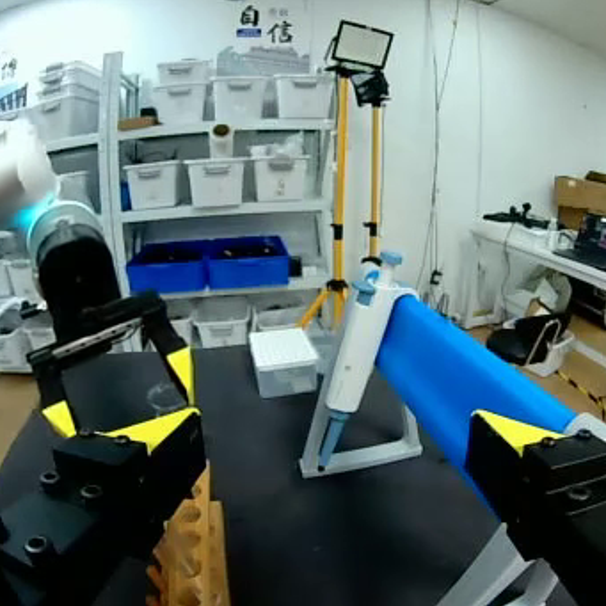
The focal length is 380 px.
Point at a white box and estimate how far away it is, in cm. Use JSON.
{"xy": [285, 358], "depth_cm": 61.2}
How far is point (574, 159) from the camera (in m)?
2.867
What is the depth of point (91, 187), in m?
1.682
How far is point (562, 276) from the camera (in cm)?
277.4
